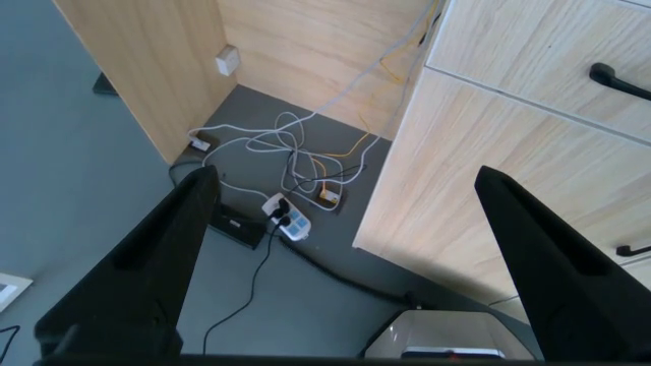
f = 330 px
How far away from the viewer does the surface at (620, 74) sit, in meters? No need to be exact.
0.35
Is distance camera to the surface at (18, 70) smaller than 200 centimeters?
yes
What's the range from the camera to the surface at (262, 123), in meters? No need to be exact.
1.26
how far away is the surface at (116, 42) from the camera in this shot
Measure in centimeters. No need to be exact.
82
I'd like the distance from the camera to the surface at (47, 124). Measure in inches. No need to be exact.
49
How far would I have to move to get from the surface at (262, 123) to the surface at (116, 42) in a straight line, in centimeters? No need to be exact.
52
